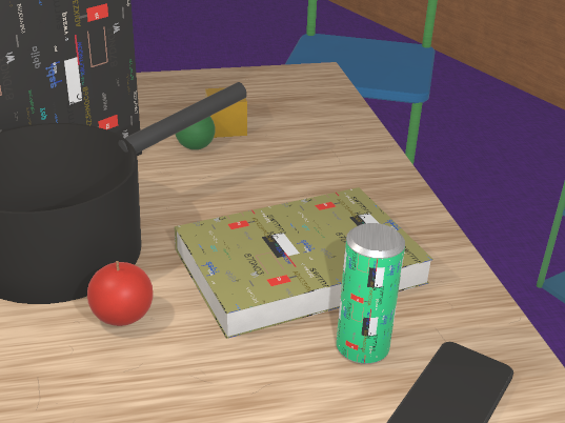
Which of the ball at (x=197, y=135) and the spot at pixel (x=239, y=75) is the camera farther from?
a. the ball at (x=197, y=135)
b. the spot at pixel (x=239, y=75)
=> b
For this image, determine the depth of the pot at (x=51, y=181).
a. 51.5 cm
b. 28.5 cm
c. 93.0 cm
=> c
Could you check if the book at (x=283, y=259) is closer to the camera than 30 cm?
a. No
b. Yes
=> a
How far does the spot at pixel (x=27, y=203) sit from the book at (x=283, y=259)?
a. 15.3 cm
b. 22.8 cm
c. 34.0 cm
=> c
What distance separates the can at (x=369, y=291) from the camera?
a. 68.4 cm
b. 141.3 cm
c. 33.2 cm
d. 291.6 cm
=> a
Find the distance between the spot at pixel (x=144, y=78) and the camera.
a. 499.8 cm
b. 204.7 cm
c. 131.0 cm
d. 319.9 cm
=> c
